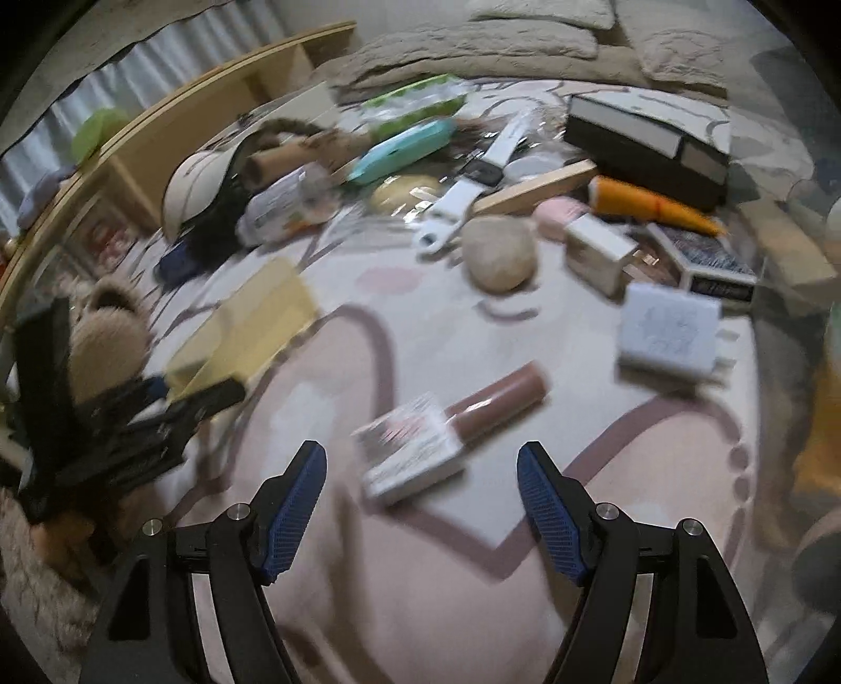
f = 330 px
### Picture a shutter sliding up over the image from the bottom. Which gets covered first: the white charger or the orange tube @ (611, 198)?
the white charger

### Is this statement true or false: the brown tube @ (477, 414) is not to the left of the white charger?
false

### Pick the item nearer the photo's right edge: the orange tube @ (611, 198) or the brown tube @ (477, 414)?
the orange tube

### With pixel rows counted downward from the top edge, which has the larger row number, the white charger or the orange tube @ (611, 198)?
the white charger

